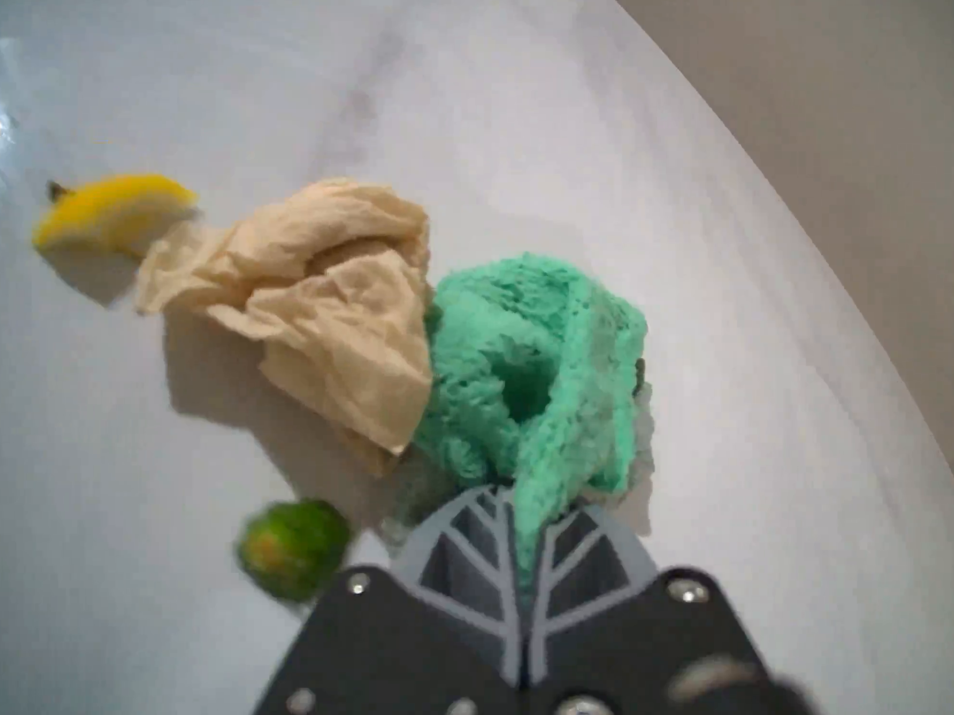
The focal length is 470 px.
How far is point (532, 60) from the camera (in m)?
0.28
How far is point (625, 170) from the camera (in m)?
0.29
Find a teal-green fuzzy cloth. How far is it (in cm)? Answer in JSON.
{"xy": [521, 367], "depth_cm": 10.7}
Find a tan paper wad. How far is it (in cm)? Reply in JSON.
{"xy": [309, 302], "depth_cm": 8.6}
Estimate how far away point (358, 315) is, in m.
0.09
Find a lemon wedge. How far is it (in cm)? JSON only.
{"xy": [111, 211], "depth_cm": 8.5}
